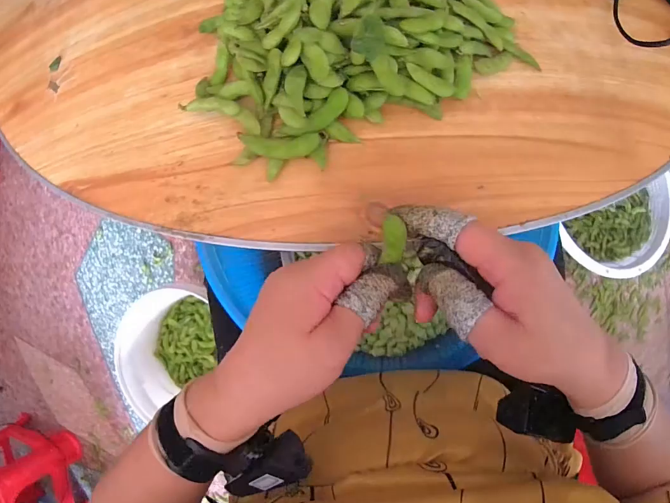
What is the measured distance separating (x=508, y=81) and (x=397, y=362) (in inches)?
12.14

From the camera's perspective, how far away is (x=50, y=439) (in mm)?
1082

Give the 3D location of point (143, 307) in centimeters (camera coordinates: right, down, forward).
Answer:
(-39.7, 11.0, 73.9)

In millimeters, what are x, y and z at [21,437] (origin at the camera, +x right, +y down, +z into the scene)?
(-1288, 737, 1089)

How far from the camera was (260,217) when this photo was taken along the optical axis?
28.0 cm

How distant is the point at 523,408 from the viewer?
231 mm

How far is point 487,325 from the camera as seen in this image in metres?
0.19

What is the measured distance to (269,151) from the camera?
26.5 cm

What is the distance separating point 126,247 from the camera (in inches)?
43.98

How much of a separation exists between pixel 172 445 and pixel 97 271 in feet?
3.73

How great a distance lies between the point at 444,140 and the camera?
0.871ft

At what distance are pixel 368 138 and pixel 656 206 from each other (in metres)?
0.95

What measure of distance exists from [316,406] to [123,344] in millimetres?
551

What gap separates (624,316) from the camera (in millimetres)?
938

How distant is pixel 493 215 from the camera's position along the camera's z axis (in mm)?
258

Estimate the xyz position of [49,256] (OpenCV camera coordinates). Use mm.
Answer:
(-1032, -6, 1149)
